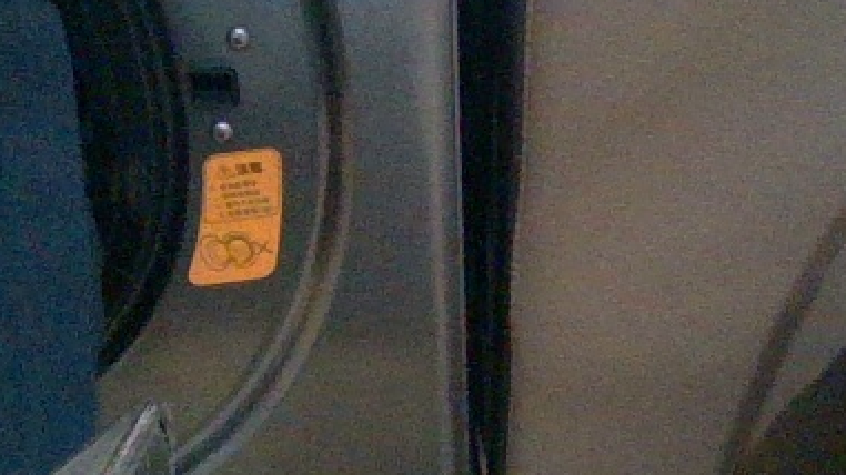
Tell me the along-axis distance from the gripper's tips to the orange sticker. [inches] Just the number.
9.1
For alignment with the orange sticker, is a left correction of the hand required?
yes
